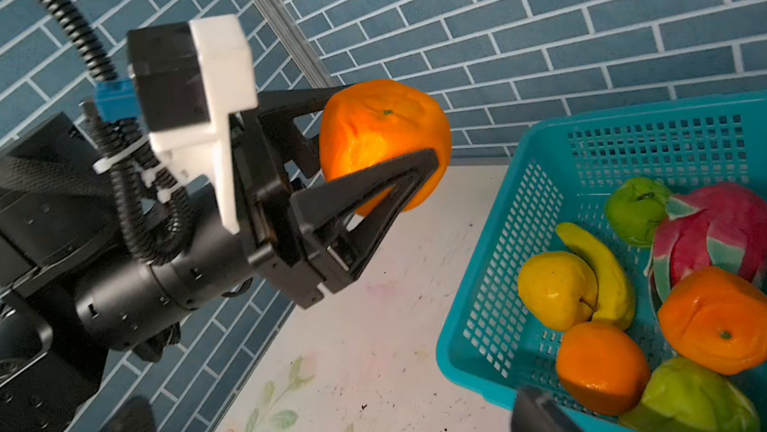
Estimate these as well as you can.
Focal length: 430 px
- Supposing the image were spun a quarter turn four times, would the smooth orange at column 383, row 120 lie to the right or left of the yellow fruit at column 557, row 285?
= left
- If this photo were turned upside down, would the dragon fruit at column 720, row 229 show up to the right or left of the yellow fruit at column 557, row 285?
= left
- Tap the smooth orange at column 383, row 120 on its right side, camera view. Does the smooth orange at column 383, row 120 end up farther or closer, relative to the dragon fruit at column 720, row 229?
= farther
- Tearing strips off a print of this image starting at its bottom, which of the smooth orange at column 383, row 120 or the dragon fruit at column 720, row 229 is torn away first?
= the dragon fruit
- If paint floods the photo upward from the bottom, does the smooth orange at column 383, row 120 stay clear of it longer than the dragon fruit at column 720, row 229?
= yes
